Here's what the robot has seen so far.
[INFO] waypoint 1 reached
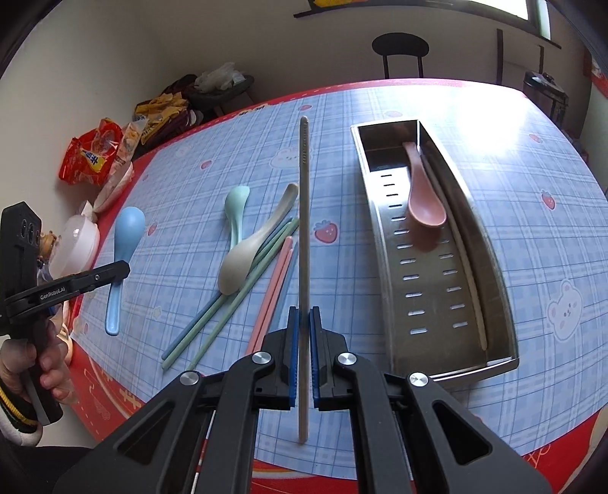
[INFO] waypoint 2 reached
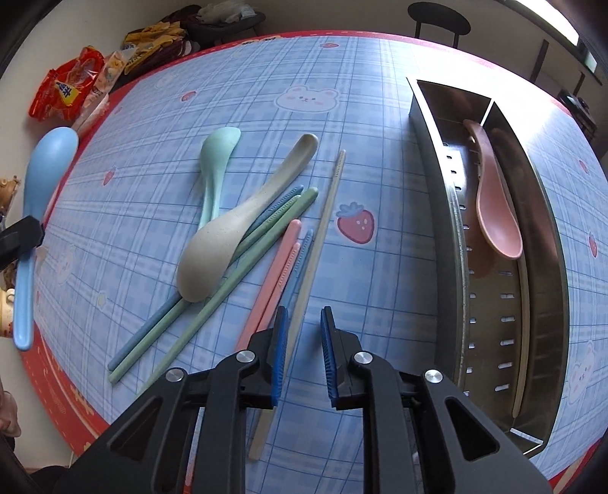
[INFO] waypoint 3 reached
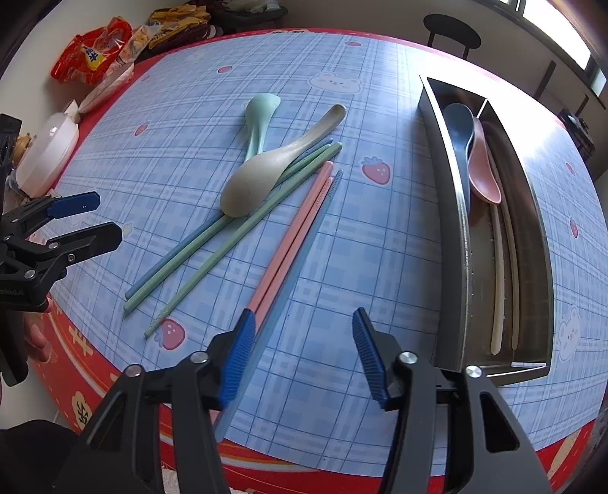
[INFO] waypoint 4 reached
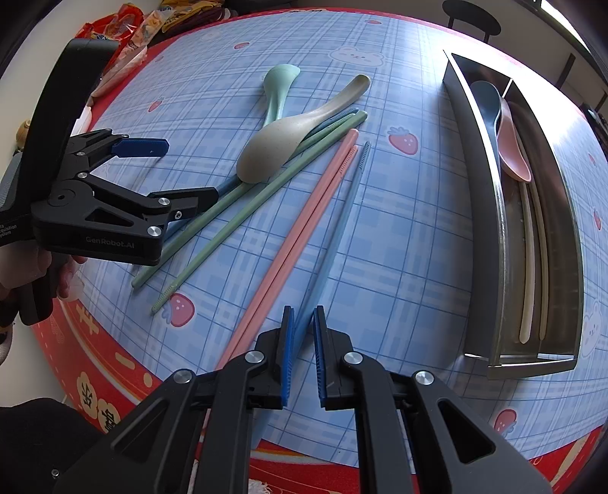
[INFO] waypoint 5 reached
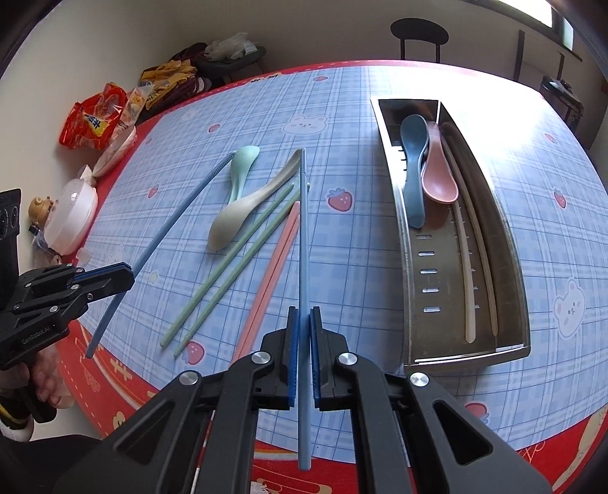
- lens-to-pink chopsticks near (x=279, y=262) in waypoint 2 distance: 143 mm
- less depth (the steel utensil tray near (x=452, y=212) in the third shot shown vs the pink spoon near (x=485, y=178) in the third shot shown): The steel utensil tray
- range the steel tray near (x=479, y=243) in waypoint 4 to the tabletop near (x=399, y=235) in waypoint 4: 55 mm
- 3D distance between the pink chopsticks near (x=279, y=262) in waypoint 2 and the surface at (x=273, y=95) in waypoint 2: 192 mm
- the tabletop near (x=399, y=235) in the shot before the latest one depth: 136 mm
